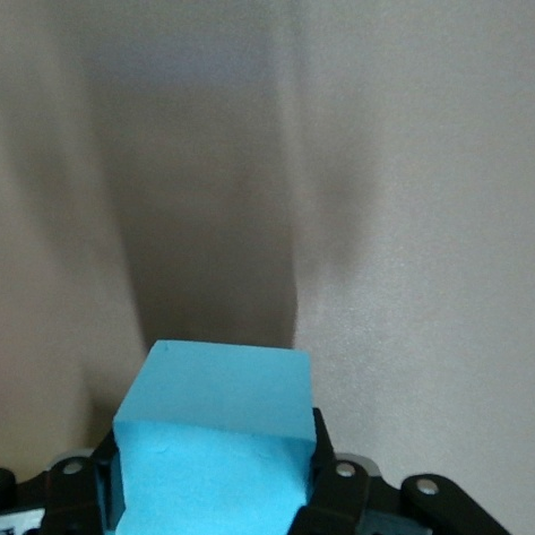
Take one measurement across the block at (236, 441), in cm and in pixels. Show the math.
True span ≈ 5.7 cm
Edge pixels: (117, 441), (315, 441)
Span in pixels = 315 - 117 = 198 px
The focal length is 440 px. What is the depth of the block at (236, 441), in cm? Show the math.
Distance = focal length × true span / span in pixels = 440 × 5.7 / 198 = 12.7 cm
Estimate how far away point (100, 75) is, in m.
0.165
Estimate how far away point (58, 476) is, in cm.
11.0
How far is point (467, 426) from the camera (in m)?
0.206
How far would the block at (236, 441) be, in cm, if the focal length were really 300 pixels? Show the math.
Distance = focal length × true span / span in pixels = 300 × 5.7 / 198 = 8.6 cm
